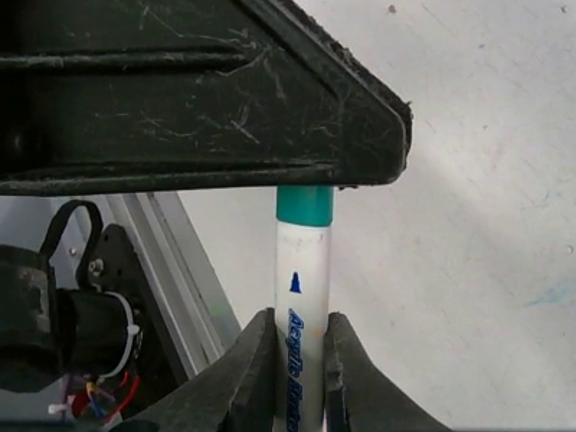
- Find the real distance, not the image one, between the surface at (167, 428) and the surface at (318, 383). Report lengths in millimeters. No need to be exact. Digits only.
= 63
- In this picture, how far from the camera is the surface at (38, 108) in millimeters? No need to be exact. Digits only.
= 115
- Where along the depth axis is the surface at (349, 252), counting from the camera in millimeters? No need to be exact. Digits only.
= 335
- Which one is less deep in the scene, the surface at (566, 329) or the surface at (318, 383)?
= surface at (318, 383)
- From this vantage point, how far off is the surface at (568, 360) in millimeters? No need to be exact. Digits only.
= 240
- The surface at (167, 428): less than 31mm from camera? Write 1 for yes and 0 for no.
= 0
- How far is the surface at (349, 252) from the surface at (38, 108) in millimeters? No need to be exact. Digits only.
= 239
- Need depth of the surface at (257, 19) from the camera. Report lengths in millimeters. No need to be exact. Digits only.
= 105
